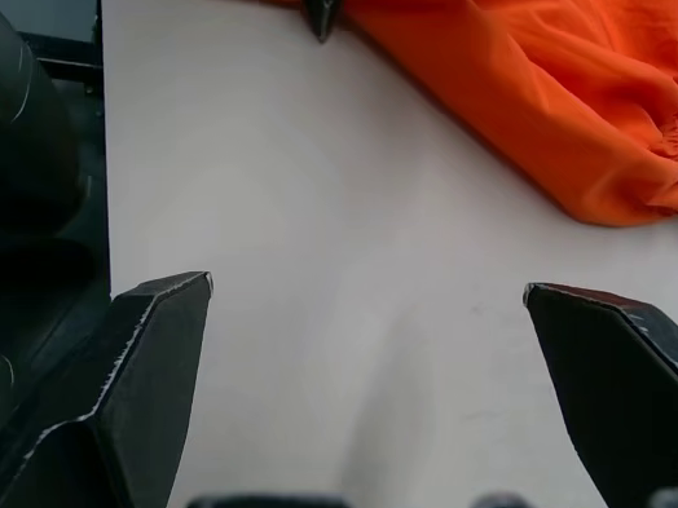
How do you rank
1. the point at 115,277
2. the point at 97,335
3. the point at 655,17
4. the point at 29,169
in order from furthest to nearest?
the point at 29,169, the point at 655,17, the point at 115,277, the point at 97,335

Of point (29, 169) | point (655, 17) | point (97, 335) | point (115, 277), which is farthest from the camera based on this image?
point (29, 169)

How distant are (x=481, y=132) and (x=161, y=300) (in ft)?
0.604

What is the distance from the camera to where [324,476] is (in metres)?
0.157

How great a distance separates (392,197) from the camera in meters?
0.199

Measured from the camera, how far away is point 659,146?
0.246m

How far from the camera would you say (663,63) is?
266 mm

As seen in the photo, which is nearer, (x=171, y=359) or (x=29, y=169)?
(x=171, y=359)

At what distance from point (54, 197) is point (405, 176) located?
1.384ft

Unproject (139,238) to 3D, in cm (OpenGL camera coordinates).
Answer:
(-6.2, 0.5, -16.0)

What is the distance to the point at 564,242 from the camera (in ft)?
0.778

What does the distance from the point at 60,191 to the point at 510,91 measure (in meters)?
0.443

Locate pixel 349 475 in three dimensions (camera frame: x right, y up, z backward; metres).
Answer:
(0.004, -0.070, -0.161)

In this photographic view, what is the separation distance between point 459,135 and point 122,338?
18.9 cm

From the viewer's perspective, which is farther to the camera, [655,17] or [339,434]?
[655,17]

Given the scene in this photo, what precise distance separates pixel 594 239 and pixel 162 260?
20.0 centimetres

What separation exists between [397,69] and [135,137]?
4.45 inches

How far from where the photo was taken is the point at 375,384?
0.572 ft

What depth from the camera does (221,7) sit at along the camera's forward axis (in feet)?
0.638

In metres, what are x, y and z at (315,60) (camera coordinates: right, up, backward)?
(-0.009, 0.077, -0.204)

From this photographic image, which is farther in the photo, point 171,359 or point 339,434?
point 339,434

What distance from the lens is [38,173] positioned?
1.439ft

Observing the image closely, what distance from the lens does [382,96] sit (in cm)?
21.2
